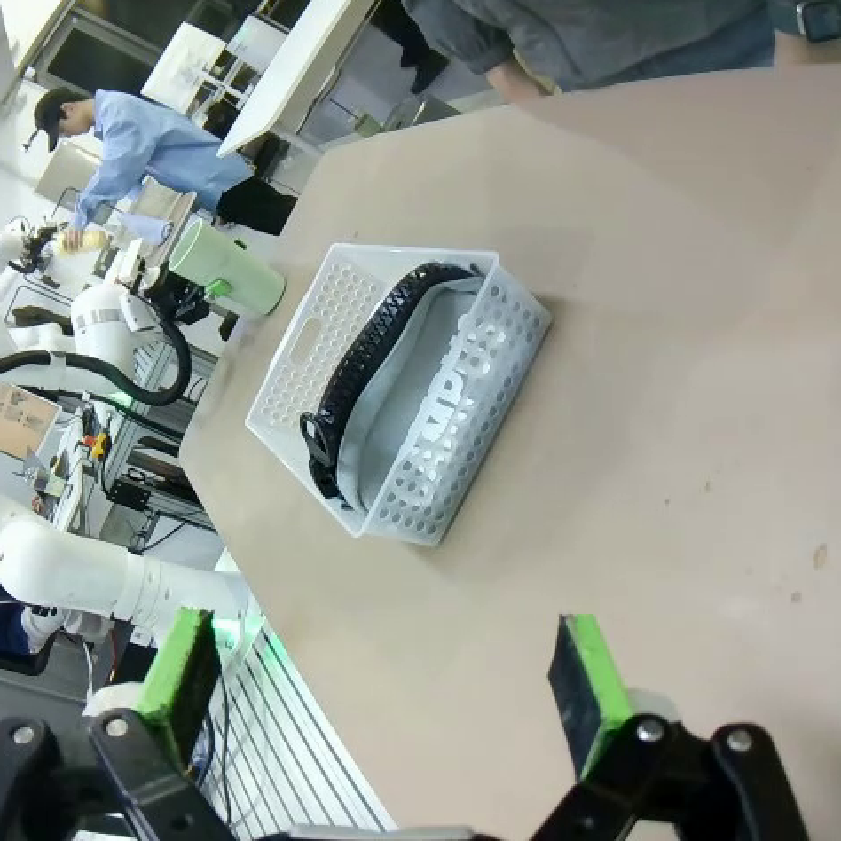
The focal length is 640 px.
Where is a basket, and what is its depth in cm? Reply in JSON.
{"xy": [495, 343], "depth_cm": 43.4}
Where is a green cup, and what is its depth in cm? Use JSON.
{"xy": [208, 256], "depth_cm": 88.3}
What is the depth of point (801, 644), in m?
0.229
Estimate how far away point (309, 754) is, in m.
0.704
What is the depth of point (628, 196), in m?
0.425
